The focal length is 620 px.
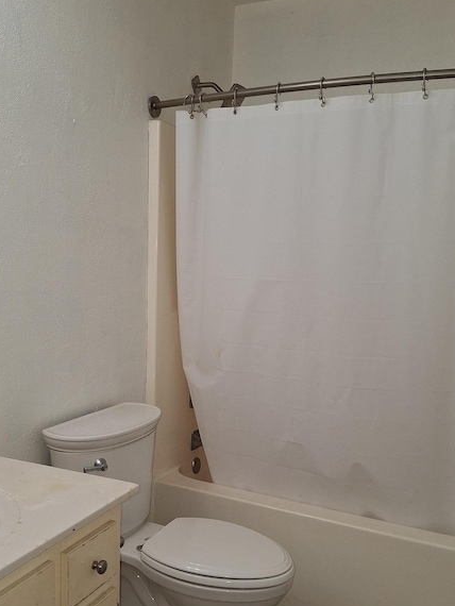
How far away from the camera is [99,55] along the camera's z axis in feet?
6.36

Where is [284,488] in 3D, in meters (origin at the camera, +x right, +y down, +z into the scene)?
(0.21, 0.67, 2.23)

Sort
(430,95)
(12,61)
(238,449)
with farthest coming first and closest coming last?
(238,449) → (430,95) → (12,61)

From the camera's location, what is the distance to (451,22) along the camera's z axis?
251cm

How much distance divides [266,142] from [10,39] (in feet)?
2.89

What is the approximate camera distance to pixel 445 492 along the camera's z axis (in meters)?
2.02

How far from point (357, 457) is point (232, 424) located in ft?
1.50

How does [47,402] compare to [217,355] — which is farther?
[217,355]

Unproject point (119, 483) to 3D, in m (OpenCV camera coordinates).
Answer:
(-0.24, 0.40, 1.35)

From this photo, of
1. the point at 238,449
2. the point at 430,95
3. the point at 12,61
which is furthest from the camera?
the point at 238,449

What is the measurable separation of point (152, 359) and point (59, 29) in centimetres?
112

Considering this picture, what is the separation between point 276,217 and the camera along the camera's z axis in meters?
2.13

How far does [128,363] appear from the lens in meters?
2.18

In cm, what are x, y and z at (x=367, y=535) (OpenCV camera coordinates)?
(45, 75, 200)

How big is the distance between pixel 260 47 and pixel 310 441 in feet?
5.63

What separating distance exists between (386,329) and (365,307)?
95 millimetres

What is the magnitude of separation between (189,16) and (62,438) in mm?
1688

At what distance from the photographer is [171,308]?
2393 mm

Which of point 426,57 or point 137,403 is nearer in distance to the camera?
point 137,403

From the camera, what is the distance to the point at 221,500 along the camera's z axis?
7.27 ft

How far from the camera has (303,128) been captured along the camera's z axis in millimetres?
2082

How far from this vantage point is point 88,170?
191 cm
